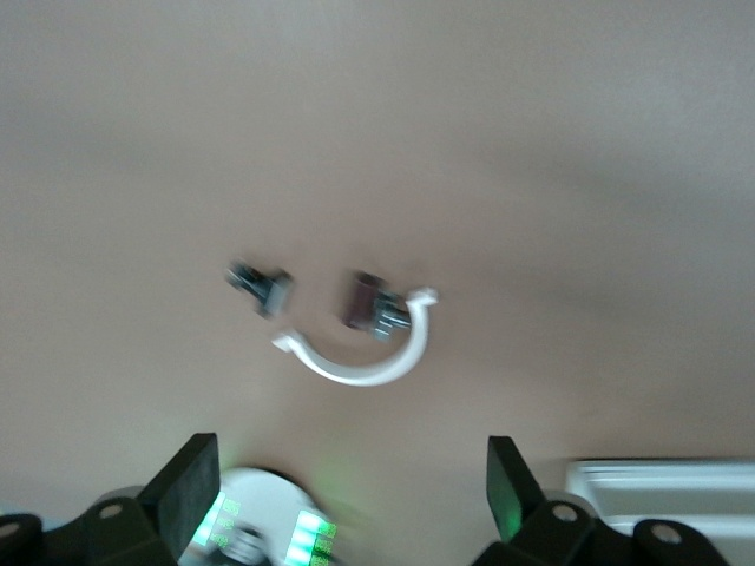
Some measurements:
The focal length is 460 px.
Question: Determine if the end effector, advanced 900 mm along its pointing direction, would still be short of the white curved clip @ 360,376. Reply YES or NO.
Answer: NO

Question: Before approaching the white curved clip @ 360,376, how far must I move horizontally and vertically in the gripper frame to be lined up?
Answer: left 16 mm, then down 83 mm

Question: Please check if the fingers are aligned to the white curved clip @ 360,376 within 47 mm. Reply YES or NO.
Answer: NO

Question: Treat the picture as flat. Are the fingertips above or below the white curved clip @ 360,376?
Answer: below

